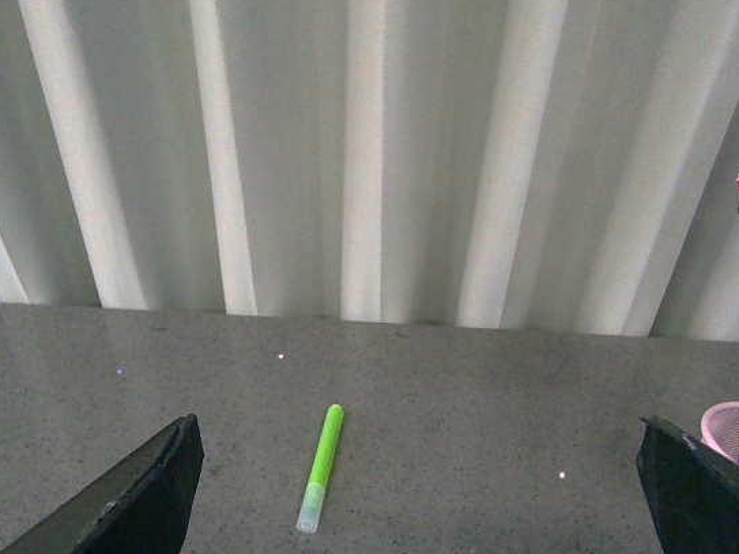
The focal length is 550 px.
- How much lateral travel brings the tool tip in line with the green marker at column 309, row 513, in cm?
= left by 5.2
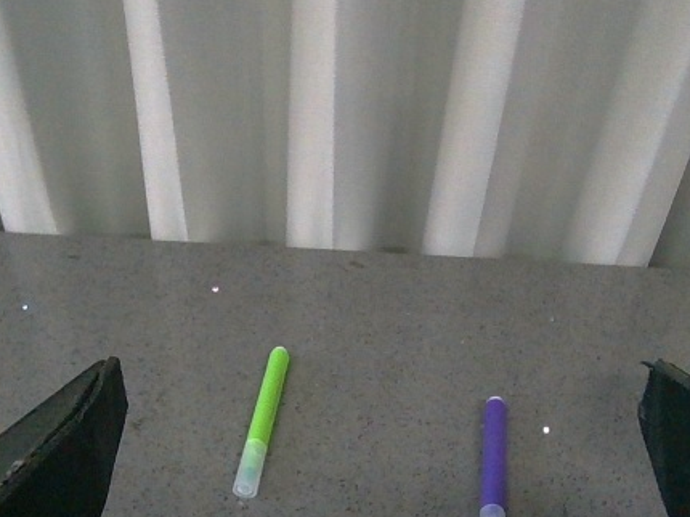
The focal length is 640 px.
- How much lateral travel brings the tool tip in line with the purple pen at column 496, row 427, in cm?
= right by 11.9
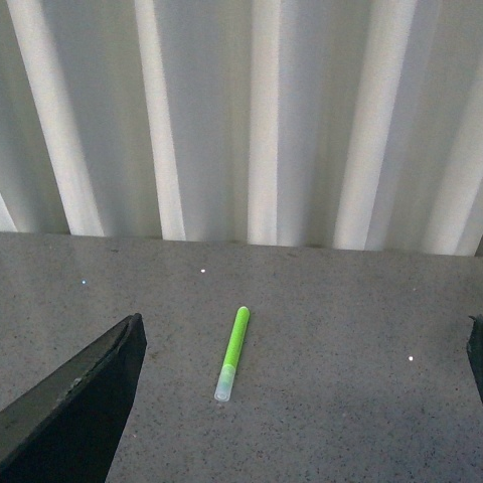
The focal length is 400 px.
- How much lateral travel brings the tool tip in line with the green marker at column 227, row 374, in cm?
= left by 5.0
